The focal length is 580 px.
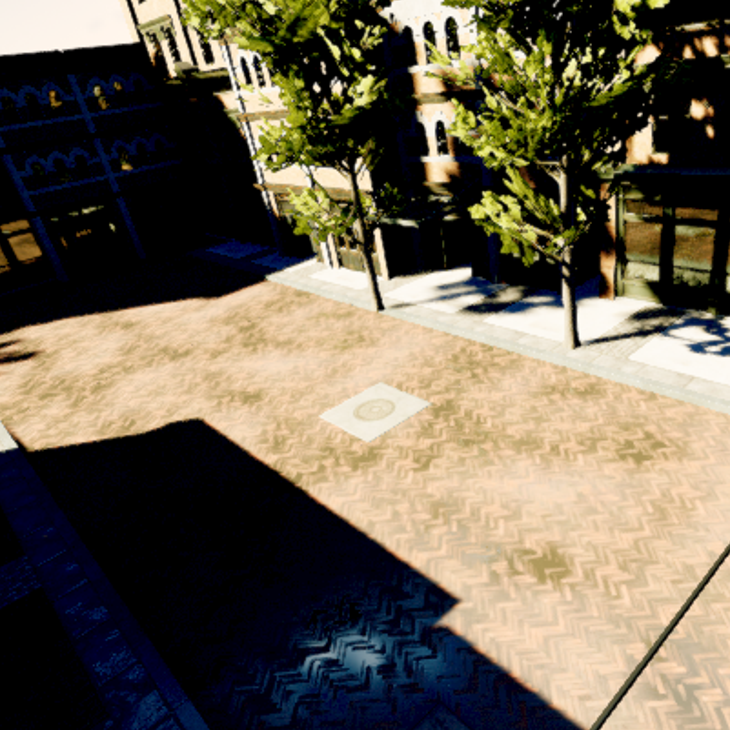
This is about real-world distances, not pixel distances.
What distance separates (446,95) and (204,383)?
11857 millimetres

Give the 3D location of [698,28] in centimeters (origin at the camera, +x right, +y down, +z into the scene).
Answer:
(782, -782, 1328)

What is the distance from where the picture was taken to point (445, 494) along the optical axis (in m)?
11.2

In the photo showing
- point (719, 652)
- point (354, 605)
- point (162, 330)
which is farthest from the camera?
point (162, 330)

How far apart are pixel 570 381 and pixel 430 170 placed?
1074 cm

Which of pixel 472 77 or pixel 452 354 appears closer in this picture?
pixel 472 77

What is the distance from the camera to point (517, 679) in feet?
24.4

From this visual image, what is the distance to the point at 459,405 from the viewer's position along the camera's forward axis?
1415 centimetres

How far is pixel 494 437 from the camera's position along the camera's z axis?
1260cm

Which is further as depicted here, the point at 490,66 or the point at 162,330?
the point at 162,330

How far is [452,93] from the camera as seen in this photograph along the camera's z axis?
19.0 m

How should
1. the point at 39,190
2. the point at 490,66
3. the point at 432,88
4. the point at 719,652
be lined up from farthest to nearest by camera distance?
the point at 39,190 → the point at 432,88 → the point at 490,66 → the point at 719,652

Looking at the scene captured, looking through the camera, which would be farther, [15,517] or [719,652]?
[15,517]

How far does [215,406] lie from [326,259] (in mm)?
11269

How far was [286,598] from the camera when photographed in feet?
31.9

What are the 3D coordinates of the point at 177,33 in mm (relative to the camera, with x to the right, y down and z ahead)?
(-8237, -14992, 29385)

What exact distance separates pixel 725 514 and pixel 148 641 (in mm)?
9743

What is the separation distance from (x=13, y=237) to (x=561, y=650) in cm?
3252

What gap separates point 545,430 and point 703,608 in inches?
208

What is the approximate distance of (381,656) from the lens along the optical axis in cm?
828

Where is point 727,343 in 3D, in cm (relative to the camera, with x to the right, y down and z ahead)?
(937, -56, 1396)

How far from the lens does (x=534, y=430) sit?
12.5m

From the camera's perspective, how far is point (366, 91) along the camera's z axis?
1834 cm
